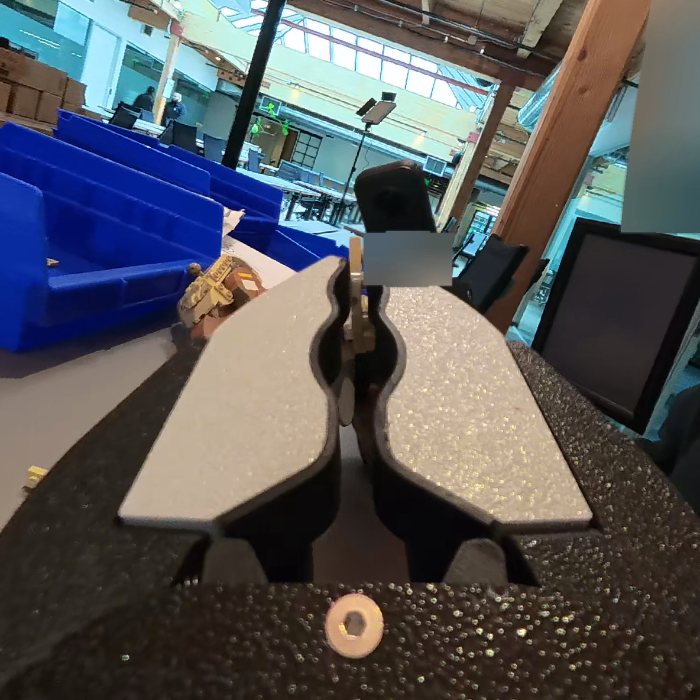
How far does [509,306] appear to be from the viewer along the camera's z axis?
164.5cm

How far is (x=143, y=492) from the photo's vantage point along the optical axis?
6.9 centimetres

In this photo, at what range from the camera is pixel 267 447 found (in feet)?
0.245

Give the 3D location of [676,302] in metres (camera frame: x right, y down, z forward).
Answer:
(0.503, -0.078, 0.714)

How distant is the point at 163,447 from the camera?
0.075m

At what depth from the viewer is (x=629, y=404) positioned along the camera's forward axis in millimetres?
771

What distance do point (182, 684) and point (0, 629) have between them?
24mm

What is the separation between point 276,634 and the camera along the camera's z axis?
0.170 ft

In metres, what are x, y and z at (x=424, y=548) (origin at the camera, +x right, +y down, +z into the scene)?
(0.012, 0.030, 0.076)

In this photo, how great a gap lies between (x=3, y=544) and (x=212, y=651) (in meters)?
0.033

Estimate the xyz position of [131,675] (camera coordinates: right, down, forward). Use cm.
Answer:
(-2.1, 3.0, 5.0)

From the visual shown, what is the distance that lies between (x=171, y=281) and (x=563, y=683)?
1.255ft

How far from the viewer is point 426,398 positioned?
0.270 ft

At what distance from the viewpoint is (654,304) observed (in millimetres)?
742

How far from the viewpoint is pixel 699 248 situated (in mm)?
688
